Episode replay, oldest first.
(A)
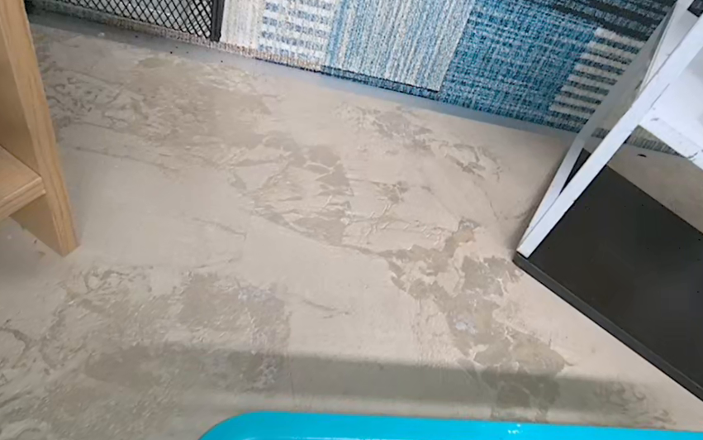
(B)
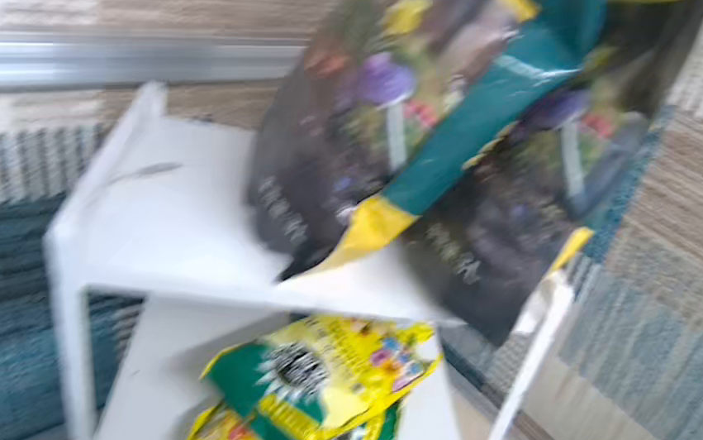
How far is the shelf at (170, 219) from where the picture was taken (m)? Around 0.356 meters.
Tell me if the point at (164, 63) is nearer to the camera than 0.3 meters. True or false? False.
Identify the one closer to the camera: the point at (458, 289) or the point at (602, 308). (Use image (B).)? The point at (458, 289).
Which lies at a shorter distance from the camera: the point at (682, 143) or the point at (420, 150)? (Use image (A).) The point at (682, 143).
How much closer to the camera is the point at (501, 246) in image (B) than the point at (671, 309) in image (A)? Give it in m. 0.213 meters.
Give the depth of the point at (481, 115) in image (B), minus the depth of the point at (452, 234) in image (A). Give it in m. -0.240 meters.
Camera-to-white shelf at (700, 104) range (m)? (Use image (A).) Around 0.383 meters.
